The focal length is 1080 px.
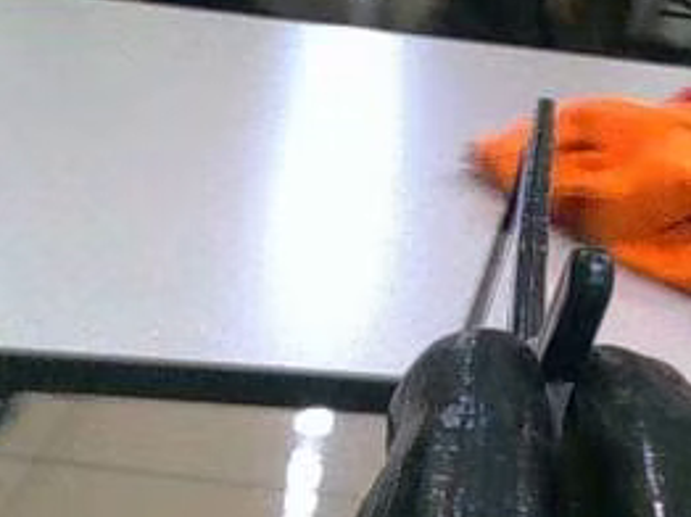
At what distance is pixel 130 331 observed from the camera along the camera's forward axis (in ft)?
1.218

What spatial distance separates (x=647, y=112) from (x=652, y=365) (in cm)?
47.4

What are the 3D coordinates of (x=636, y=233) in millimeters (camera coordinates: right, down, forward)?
(134, -12, 484)

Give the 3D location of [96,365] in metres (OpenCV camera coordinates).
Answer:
(-0.079, 0.034, 0.353)

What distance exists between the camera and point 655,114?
20.96 inches

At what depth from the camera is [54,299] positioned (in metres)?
0.390

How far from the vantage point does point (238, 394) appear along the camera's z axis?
0.357 m

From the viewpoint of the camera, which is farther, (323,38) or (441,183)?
(323,38)

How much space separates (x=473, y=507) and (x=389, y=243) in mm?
409

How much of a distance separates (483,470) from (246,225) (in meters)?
0.412

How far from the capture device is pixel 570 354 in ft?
0.298

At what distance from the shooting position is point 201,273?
0.424 metres

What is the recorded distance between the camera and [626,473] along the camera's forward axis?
7.0cm

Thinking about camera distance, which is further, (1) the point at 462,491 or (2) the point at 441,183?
(2) the point at 441,183

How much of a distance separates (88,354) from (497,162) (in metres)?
0.285

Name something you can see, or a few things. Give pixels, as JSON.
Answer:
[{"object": "hanger", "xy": [526, 228]}]

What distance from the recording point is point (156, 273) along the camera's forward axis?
42.0cm
